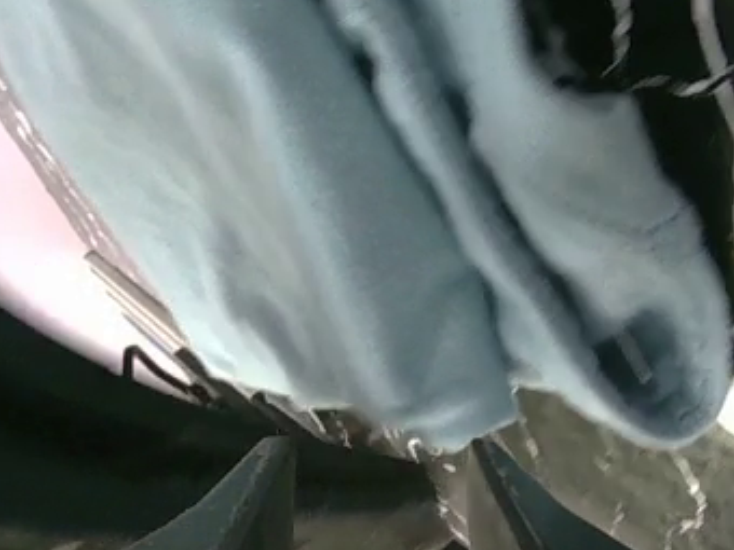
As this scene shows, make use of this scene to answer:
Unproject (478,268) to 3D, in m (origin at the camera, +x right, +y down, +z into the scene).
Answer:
(0.023, -0.001, 0.175)

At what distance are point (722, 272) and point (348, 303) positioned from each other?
0.247 ft

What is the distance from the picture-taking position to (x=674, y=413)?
0.501ft

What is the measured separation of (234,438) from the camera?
19.1 cm

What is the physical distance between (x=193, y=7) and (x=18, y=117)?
1.692ft

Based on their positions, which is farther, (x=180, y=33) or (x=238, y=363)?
(x=238, y=363)

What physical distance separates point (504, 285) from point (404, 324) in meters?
0.026

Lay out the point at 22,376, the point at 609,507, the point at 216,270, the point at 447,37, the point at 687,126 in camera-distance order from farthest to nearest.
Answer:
the point at 216,270, the point at 609,507, the point at 22,376, the point at 447,37, the point at 687,126

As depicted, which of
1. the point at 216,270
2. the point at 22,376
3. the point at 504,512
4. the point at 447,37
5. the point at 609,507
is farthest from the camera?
the point at 216,270

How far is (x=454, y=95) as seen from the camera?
0.506 ft

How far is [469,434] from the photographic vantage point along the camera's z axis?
19.2cm

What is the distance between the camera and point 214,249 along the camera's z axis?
258 millimetres

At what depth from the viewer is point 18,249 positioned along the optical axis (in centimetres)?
79.3

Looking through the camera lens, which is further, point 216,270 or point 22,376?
point 216,270

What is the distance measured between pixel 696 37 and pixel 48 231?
76.7 cm

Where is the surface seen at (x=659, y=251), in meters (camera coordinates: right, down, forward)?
(0.046, -0.004, 0.133)

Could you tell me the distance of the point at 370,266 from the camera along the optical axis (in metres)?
0.174

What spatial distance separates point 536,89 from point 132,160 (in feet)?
0.529

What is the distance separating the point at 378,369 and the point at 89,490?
65 mm

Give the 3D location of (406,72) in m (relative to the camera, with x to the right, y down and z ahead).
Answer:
(0.007, -0.036, 0.155)

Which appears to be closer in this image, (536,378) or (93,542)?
(93,542)

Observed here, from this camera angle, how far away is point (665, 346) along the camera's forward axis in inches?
5.89

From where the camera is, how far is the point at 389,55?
0.156 m
